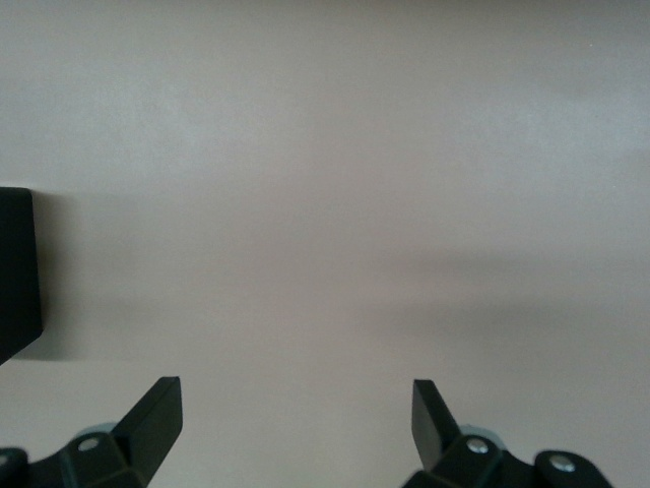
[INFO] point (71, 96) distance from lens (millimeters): 524
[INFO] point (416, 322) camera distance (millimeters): 579
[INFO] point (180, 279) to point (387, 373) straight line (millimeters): 338
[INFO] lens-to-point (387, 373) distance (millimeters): 593
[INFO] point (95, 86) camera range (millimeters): 522
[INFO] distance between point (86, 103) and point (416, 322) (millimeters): 552
